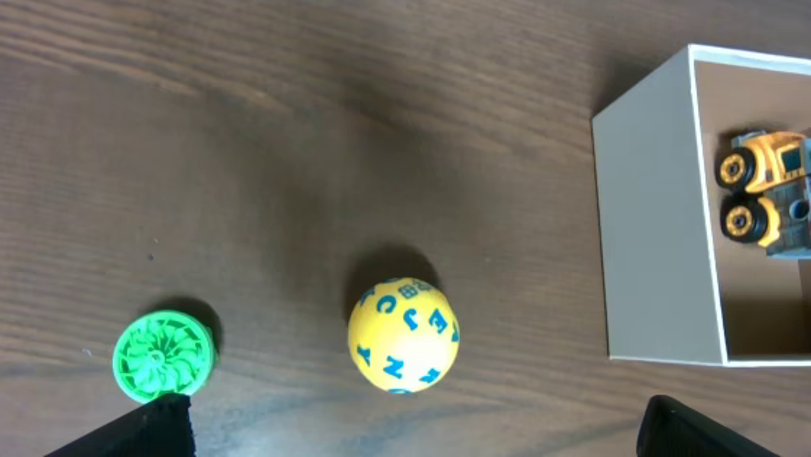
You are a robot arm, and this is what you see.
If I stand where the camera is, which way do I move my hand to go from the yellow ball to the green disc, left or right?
left
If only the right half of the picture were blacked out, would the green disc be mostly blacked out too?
no
